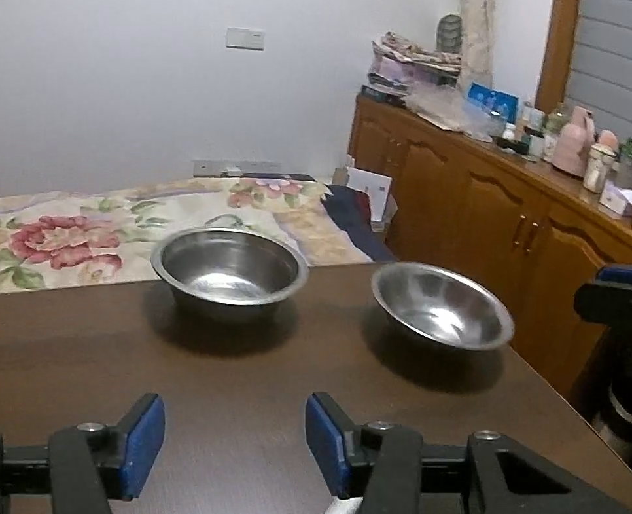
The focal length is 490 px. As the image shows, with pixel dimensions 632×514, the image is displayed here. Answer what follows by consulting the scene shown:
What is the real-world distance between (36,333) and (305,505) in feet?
0.78

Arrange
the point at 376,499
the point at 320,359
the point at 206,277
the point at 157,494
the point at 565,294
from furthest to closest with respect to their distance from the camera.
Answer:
the point at 565,294 → the point at 206,277 → the point at 320,359 → the point at 157,494 → the point at 376,499

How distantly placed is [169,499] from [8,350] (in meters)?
0.17

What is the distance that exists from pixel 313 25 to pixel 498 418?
2029 mm

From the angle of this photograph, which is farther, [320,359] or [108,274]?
[108,274]

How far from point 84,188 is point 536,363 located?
185.0cm

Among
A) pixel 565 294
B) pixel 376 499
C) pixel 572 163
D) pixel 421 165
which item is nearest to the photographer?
pixel 376 499

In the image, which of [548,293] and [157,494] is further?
[548,293]

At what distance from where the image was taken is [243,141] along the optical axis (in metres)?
2.14

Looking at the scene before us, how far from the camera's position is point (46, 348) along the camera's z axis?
0.32 meters

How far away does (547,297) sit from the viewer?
135.4 centimetres

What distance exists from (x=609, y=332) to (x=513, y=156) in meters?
0.69

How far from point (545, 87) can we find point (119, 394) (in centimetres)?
195.7

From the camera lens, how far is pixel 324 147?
2.33 metres

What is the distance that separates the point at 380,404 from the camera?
0.34 meters

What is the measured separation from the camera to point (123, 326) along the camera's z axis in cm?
36.3

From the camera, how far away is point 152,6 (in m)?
1.69

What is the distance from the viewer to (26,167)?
173.8cm

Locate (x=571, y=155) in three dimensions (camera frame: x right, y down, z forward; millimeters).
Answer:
(887, -356, 1497)

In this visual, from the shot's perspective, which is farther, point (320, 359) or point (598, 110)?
point (598, 110)

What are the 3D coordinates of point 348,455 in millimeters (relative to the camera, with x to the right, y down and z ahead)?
(8, 43, 100)

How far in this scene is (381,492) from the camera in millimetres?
76

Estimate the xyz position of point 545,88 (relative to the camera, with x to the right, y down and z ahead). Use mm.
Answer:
(940, -679, 1738)
